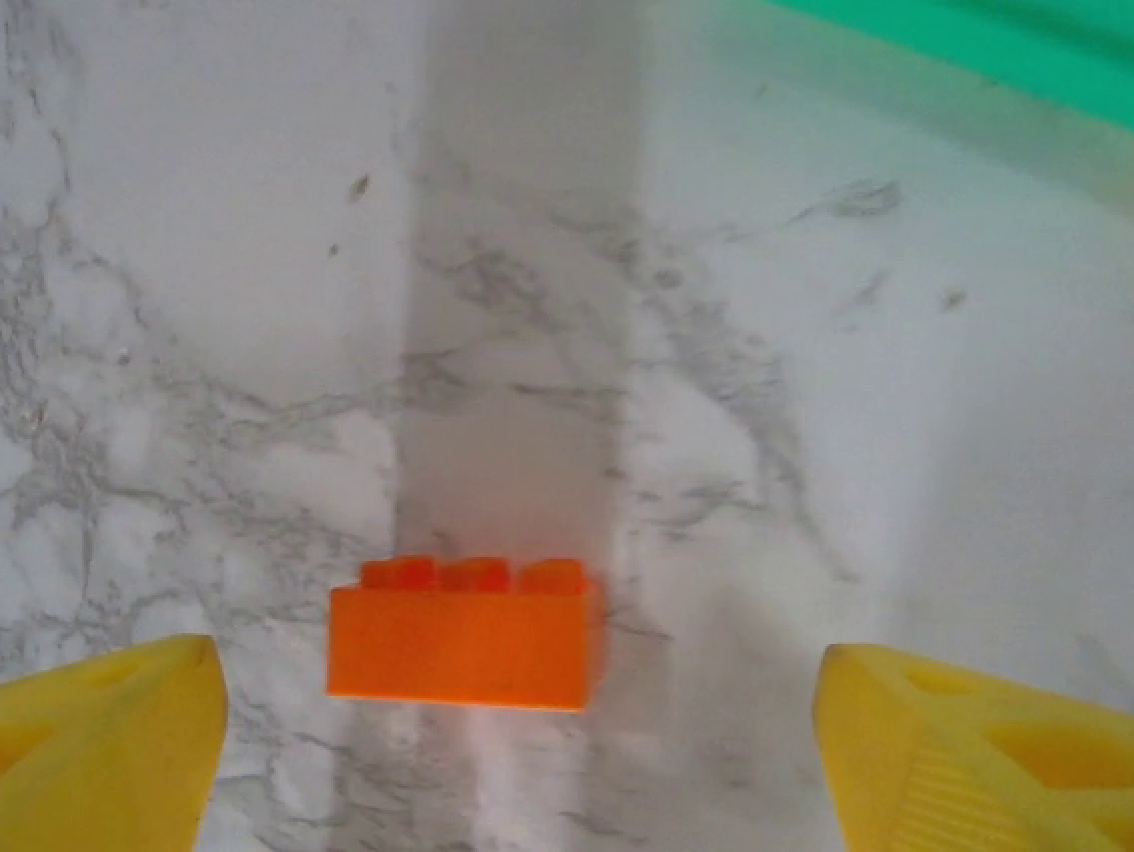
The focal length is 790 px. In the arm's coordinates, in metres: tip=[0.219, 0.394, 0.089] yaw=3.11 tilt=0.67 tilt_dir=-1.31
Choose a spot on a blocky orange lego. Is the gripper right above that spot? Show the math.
Blocky orange lego: pixel (457, 644)
Going straight down, the gripper lands at: (580, 638)
Offset right in the picture ~ -0.022 m
Offset up in the picture ~ -0.002 m
Picture right, in the arm's axes = (cos(yaw), sin(yaw)) = (cos(3.11), sin(3.11)) = (-1.000, 0.032)
Picture up, in the arm's axes = (-sin(yaw), cos(yaw)) = (-0.032, -1.000)
Move = offset right * picture right + offset up * picture up = -0.022 * (-1.000, 0.032) + (-0.002) * (-0.032, -1.000) = (0.022, 0.001) m
Goal = tip + move = (0.219, 0.394) + (0.022, 0.001) = (0.241, 0.395) m
Length of the move = sqrt(0.022**2 + 0.001**2) = 0.022 m
Lined up (within 0.02 m)? 0.022 >= 0.02, so no
